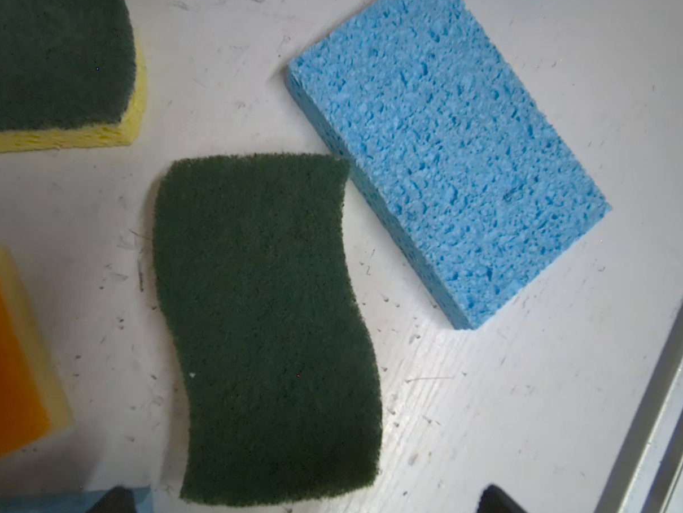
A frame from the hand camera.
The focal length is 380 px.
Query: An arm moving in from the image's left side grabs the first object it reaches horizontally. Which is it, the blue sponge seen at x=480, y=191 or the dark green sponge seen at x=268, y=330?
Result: the dark green sponge
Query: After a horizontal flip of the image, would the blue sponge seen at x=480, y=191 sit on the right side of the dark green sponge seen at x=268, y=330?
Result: no
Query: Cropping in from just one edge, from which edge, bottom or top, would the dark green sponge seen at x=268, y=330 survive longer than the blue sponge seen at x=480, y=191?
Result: top
